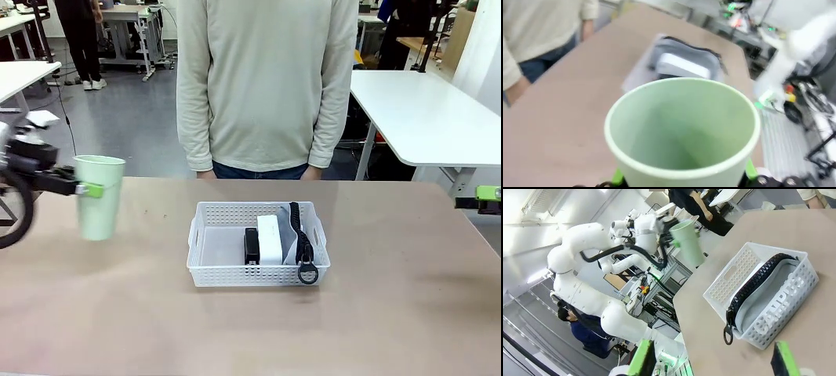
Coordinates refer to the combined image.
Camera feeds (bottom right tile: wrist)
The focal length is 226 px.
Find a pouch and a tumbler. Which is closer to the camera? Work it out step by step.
Pouch: at (762, 290), depth ≈ 44.1 cm
Tumbler: at (688, 244), depth ≈ 78.6 cm
Comparison: 44.1 < 78.6
Answer: pouch
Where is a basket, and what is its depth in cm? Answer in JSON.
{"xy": [735, 277], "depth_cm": 67.4}
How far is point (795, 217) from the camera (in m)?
0.679
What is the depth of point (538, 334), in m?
2.780
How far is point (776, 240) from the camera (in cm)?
68.9
